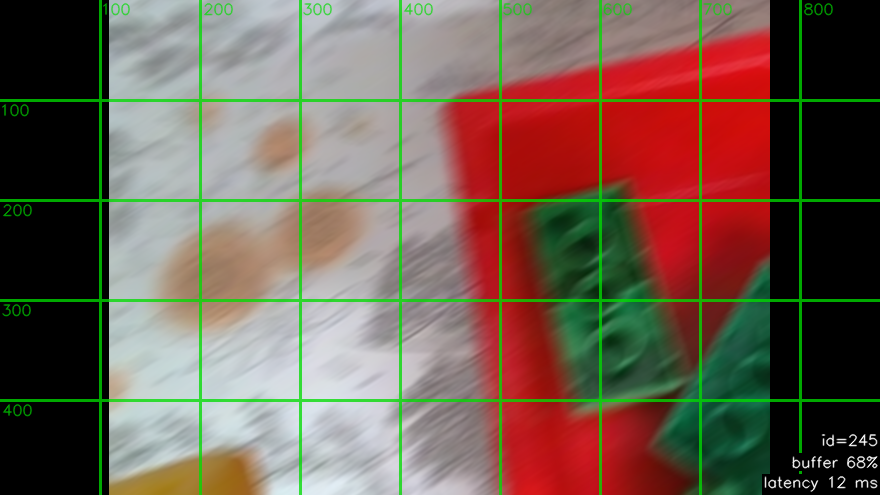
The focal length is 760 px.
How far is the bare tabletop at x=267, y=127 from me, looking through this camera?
297 millimetres
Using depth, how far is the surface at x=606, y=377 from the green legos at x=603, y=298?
23 millimetres
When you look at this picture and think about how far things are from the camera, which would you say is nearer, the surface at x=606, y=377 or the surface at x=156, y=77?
The surface at x=606, y=377
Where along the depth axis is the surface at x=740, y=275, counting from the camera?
236 millimetres
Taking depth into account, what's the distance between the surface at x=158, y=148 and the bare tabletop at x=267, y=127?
45 millimetres
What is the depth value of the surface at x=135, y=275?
290 millimetres
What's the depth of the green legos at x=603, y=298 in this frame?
226 millimetres
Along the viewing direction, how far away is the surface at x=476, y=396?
247 millimetres
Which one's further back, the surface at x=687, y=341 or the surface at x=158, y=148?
The surface at x=158, y=148
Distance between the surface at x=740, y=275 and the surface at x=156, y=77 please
239 millimetres
